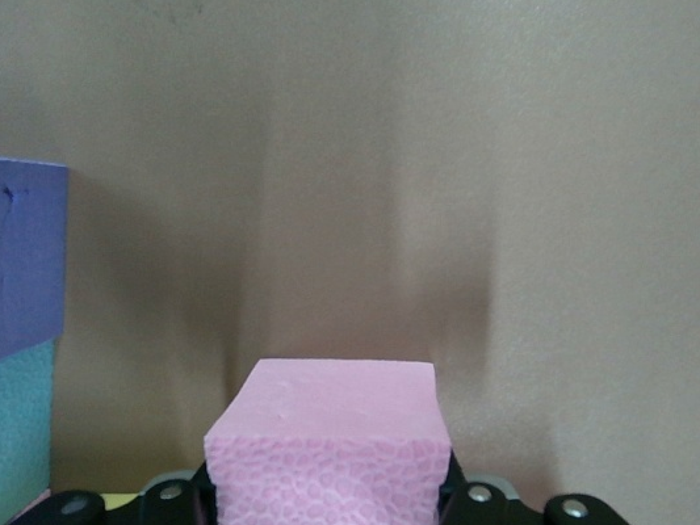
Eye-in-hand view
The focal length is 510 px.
- Calculate the distance from the pink block at pixel 326,465 to the spot at 3,399. In millimeters, please.
- I get 107 millimeters.
- Which is farther out, the spot at 86,281 or the pink block at pixel 326,465?
- The spot at 86,281 lies farther out.
- what depth is the spot at 486,252 at
In millimeters, please.
- Approximately 167 millimeters.
- Which object has the greater depth, the spot at 304,495 or the spot at 247,330?
- The spot at 247,330, I'd say.
- How far are the spot at 247,330 and the spot at 493,318 from each other, in millimeters?
- I get 84 millimeters.
